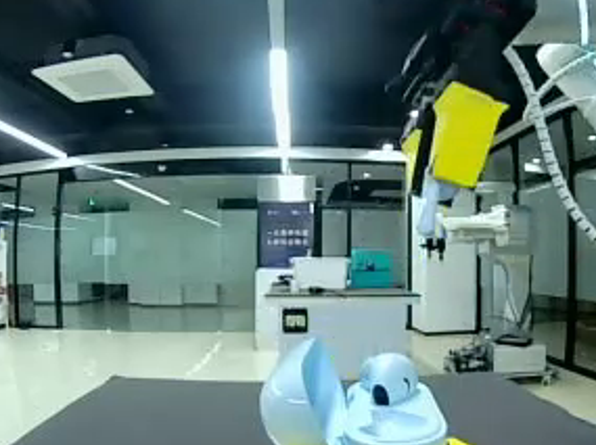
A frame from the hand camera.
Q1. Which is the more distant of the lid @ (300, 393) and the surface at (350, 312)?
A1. The surface at (350, 312).

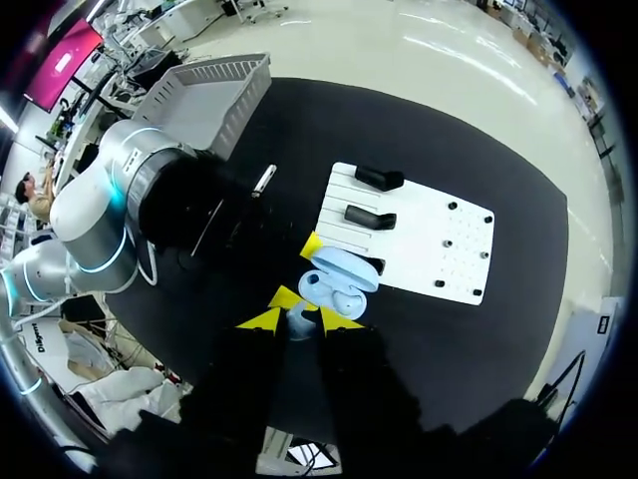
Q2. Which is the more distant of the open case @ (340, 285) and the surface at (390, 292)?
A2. The surface at (390, 292).

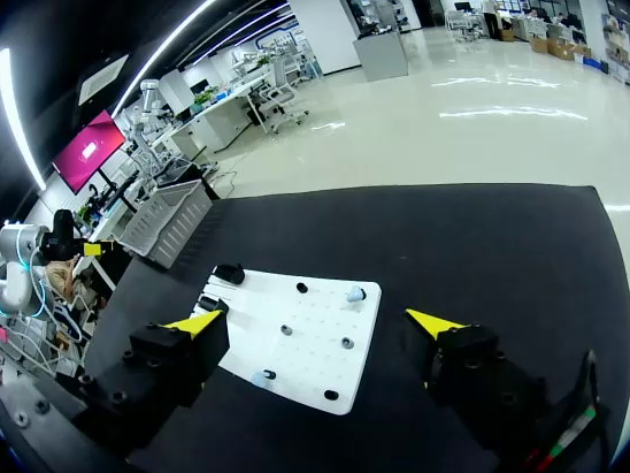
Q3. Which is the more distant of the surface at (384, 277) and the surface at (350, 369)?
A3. The surface at (384, 277).

